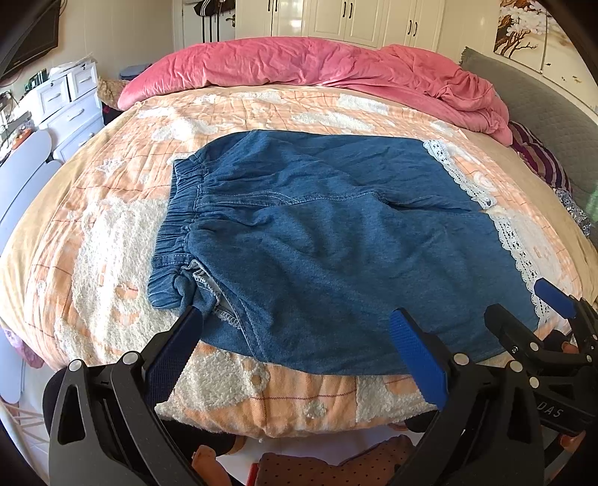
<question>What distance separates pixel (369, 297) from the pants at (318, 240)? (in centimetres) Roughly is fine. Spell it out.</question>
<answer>seven centimetres</answer>
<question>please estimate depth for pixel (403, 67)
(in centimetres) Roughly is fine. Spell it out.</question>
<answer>sixty-five centimetres</answer>
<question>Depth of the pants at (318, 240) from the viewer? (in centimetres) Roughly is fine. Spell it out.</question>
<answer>twenty centimetres</answer>
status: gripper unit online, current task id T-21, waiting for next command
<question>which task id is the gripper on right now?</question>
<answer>T-21</answer>
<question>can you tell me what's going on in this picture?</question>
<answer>a pair of blue denim shorts or pants with lace trim is laid out on a patterned peach and white bedspread, with black and blue gripper jaws reaching in from the bottom.</answer>
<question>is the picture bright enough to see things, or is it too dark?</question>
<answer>bright enough, well lit</answer>
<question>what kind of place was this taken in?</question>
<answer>it looks like a bedroom, with white cabinets along the back wall.</answer>
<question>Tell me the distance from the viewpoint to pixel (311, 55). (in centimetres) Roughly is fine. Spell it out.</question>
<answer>sixty-two centimetres</answer>
